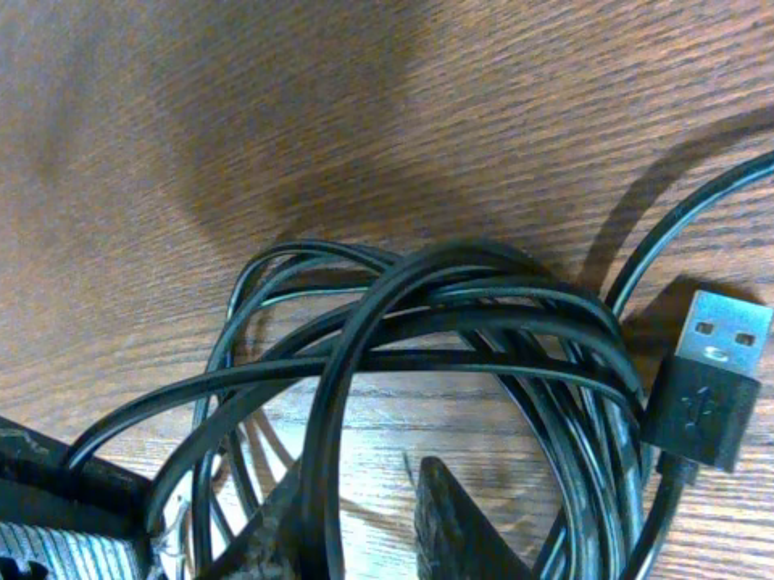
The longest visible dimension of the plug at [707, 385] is 29 mm.
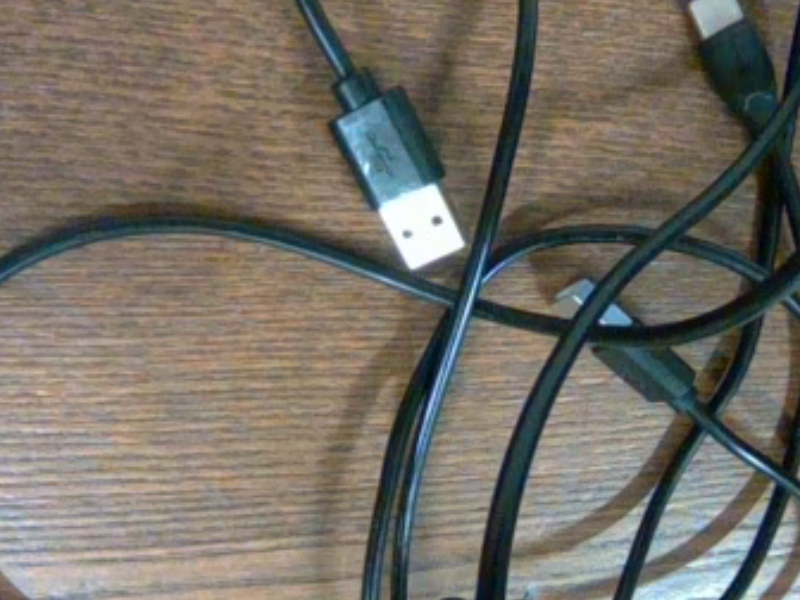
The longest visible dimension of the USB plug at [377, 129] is 35 mm.
